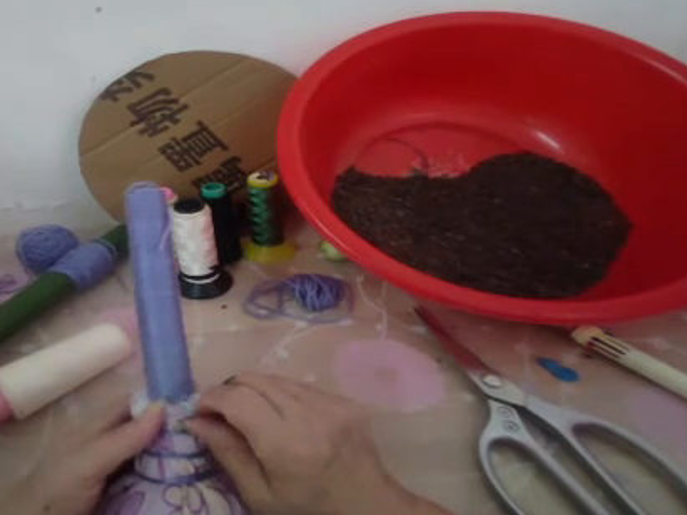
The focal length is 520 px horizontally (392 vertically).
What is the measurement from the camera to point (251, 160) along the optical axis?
0.572 metres

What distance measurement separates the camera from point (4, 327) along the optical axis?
1.383 feet

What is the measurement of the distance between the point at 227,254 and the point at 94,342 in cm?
21.5

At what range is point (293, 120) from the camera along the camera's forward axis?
1.529 feet

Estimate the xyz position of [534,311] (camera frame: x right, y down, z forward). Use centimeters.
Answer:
(13.5, 5.0, 48.3)

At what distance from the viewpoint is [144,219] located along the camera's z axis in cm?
30.0

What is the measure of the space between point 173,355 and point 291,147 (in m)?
0.260

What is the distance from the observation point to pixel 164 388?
11.68 inches

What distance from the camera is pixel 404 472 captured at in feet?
1.285

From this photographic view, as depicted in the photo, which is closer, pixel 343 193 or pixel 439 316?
pixel 439 316

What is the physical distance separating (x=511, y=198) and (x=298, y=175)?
9.98 inches

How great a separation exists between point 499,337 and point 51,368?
1.177 feet

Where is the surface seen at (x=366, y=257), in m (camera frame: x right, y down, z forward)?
(0.014, -0.001, 0.445)

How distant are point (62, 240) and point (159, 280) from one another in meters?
0.294

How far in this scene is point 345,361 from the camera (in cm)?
46.6

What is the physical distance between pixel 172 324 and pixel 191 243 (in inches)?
7.73

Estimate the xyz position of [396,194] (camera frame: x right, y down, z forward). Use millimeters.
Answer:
(52, -90, 595)

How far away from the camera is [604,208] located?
2.028 feet

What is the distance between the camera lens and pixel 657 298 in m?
0.506
